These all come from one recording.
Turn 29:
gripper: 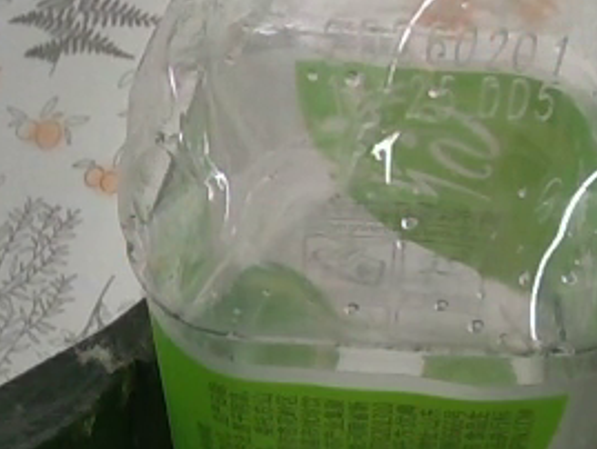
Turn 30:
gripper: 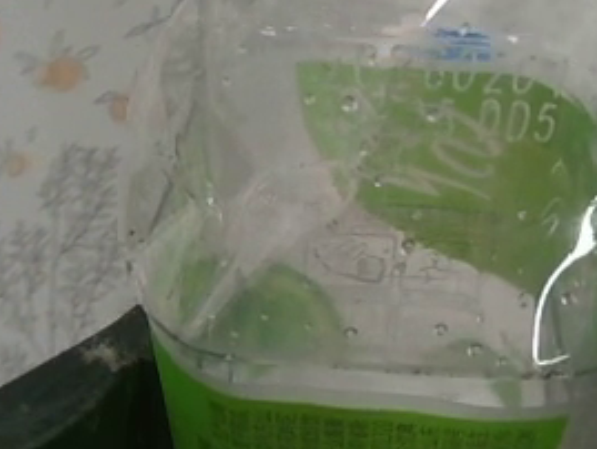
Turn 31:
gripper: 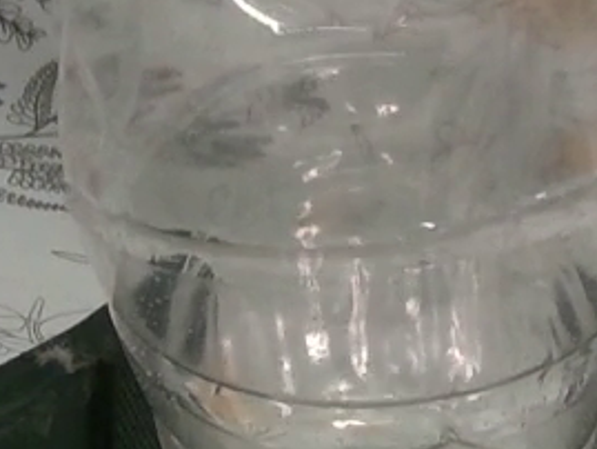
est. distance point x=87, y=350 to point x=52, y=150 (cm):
5
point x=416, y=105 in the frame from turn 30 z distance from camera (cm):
7
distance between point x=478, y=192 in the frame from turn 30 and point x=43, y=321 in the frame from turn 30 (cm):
32
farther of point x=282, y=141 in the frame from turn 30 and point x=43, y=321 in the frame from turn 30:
point x=43, y=321 in the frame from turn 30
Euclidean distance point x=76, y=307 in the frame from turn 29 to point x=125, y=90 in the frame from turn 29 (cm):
10
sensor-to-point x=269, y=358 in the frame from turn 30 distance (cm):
8
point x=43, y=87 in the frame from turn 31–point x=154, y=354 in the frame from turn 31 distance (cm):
5
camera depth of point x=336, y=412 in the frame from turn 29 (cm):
8
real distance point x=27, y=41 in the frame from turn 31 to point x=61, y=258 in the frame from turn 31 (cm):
5
